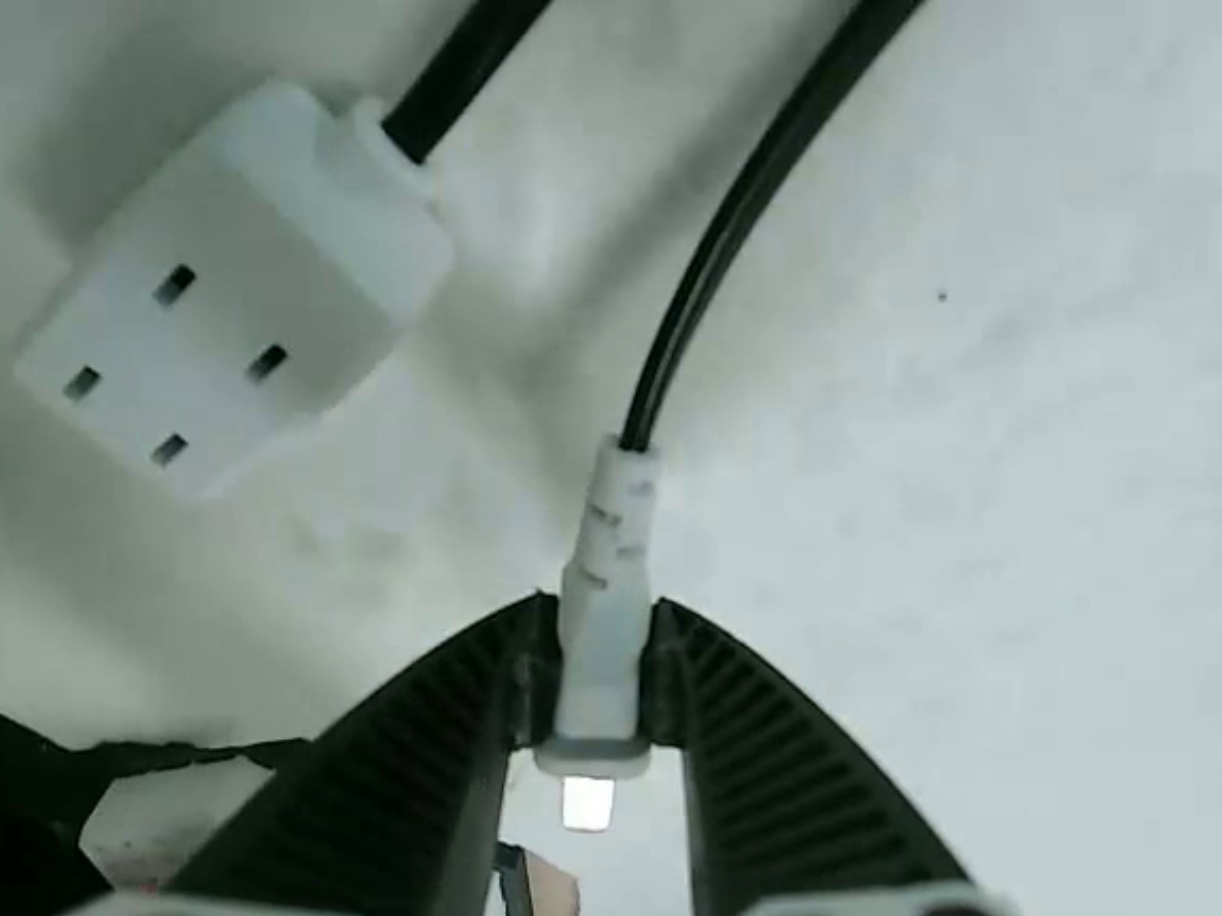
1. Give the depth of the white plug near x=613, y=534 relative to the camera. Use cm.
11.6 cm
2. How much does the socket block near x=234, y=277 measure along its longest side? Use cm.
5.1 cm
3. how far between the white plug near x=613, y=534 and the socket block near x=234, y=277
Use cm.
5.0 cm
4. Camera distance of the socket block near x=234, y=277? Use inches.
4.0 in
